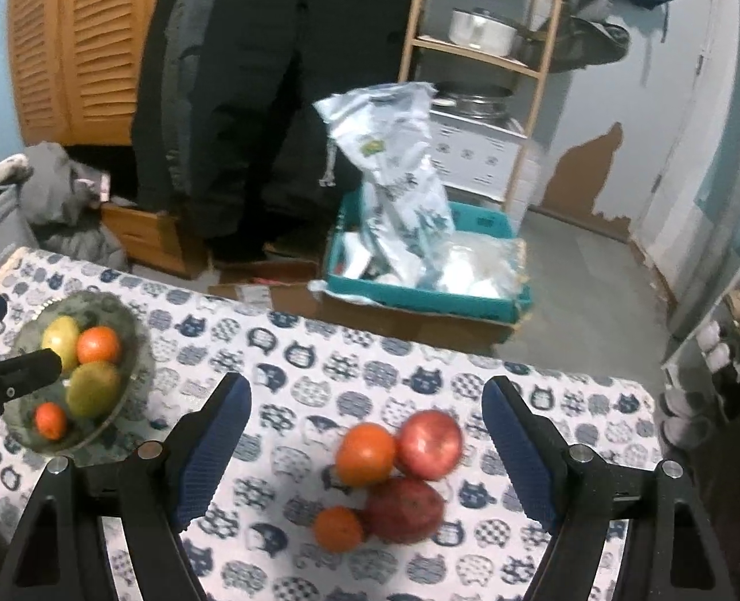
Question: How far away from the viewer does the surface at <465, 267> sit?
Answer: 58.8 cm

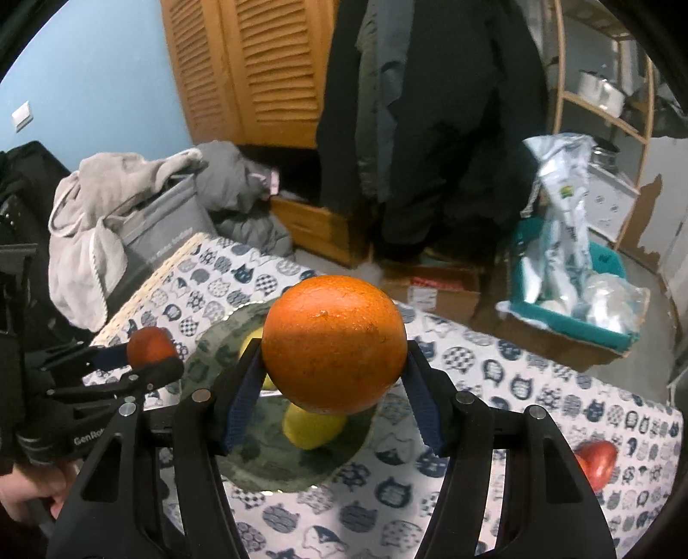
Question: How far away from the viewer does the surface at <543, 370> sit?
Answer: 25.3 cm

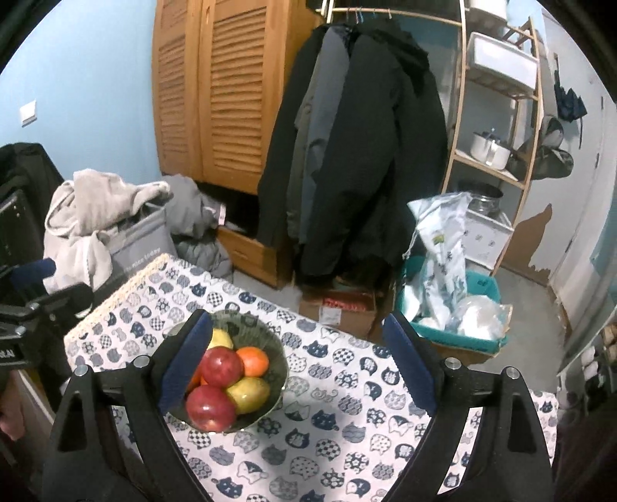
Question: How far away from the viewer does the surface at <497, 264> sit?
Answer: 60.5 cm

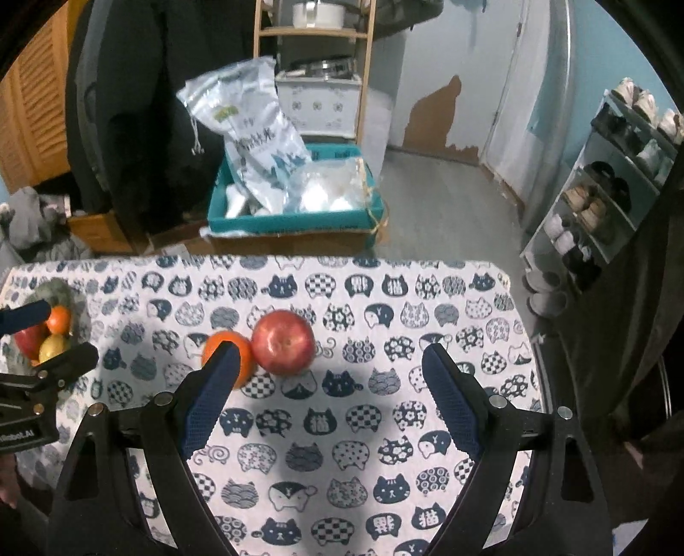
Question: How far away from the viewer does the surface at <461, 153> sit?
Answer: 147.1 cm

